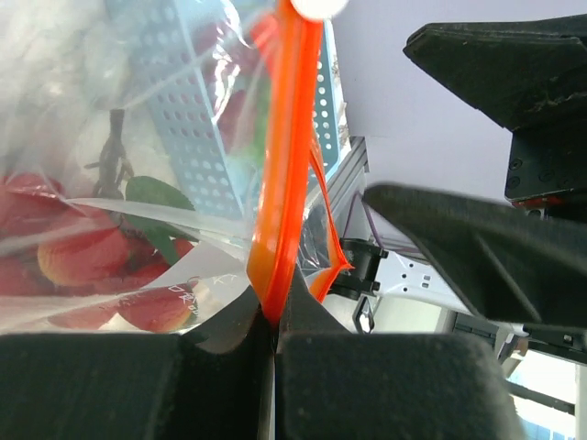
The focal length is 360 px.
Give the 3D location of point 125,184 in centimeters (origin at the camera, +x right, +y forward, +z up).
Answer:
(-15.4, 32.1, 3.6)

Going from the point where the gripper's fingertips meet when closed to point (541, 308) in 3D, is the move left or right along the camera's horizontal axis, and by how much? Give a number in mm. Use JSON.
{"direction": "right", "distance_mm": 97}

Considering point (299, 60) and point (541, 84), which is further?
point (541, 84)

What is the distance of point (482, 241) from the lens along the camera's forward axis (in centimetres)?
11.7

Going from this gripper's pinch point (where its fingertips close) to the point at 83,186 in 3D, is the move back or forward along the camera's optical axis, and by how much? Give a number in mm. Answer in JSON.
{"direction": "forward", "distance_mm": 139}

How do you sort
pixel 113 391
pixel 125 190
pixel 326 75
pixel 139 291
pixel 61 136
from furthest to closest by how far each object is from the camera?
pixel 326 75 → pixel 139 291 → pixel 125 190 → pixel 61 136 → pixel 113 391

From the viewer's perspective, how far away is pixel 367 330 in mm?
1039

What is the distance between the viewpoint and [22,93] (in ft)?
0.78

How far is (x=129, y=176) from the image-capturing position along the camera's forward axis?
323 millimetres

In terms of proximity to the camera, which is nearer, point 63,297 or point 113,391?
point 113,391

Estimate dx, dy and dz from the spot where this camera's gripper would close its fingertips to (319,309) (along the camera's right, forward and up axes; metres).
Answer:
(0.013, -0.056, -0.003)

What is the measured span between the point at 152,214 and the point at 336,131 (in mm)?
245

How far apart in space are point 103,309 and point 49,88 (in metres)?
0.19

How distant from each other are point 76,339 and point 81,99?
29.5 cm

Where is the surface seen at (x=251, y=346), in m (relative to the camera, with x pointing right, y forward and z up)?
(-0.008, 0.066, -0.022)

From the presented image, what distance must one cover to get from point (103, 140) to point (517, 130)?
292mm

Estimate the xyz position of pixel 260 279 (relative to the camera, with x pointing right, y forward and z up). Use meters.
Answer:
(-0.010, 0.098, -0.015)

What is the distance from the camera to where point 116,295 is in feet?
1.10

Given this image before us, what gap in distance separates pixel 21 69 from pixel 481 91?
0.909ft

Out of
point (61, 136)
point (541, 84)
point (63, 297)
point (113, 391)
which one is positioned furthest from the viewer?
point (63, 297)

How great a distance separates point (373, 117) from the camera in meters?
0.71

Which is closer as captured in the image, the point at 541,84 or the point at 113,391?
the point at 113,391

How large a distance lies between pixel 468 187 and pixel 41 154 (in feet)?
2.30

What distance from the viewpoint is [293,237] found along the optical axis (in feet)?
0.30

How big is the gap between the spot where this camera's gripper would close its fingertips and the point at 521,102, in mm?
129

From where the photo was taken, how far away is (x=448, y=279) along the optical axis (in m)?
0.14

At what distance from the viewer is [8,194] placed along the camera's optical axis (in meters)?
0.24
